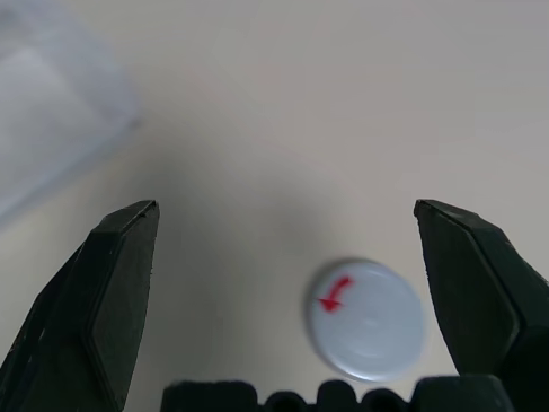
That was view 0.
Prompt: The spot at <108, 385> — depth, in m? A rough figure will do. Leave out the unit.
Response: 0.08

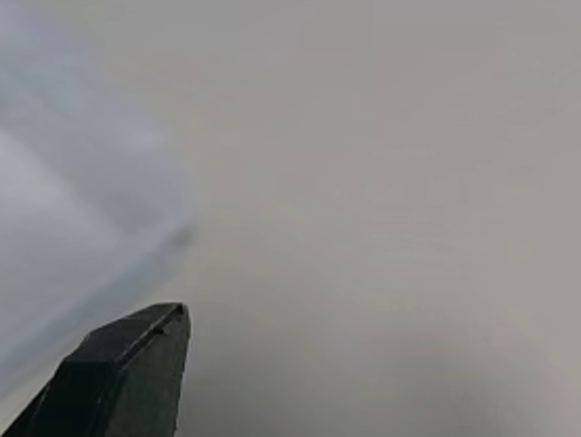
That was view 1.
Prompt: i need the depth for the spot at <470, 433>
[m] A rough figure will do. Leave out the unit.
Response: 0.21

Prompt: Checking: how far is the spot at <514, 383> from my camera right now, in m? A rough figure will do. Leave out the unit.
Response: 0.22

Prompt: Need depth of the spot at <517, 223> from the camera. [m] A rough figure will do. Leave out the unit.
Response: 0.25

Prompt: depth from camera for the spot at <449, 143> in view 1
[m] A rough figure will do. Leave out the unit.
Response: 0.28

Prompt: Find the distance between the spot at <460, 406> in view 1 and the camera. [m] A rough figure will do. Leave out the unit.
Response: 0.21

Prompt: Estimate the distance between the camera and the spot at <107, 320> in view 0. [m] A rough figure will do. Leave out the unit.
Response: 0.08

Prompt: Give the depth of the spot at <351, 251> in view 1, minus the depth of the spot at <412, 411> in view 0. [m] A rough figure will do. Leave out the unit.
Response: 0.19

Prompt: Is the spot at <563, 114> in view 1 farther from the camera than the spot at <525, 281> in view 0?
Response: yes

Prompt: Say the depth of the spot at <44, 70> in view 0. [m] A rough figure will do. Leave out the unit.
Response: 0.25

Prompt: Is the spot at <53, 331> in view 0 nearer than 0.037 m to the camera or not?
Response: no

